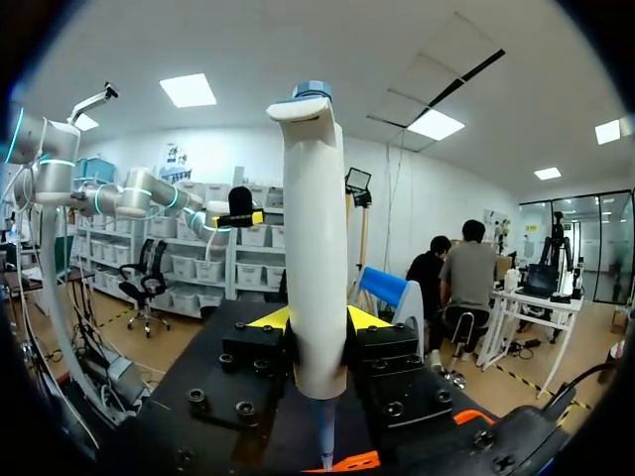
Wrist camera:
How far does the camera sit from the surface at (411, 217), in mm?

3040 millimetres

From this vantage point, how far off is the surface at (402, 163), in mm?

3039 millimetres

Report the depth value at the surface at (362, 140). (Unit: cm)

290.4 centimetres

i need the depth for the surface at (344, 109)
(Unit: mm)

2181 millimetres

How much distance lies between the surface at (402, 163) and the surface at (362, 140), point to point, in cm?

73.8 centimetres

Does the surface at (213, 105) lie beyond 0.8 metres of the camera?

Yes

